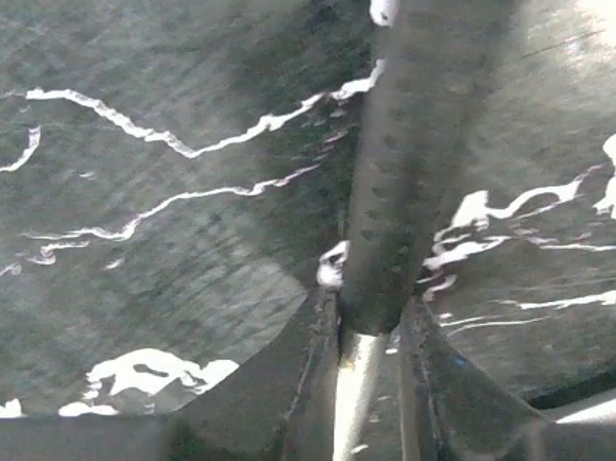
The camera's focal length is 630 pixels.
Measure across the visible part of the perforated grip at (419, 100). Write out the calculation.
Actual size ≈ 1.9 cm
Edges: (371, 91), (475, 111)
Size in pixels = √((475 − 371)² + (111 − 91)²) = 106 px
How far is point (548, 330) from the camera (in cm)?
15.2
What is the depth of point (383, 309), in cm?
14.1
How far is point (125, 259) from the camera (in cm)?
14.4
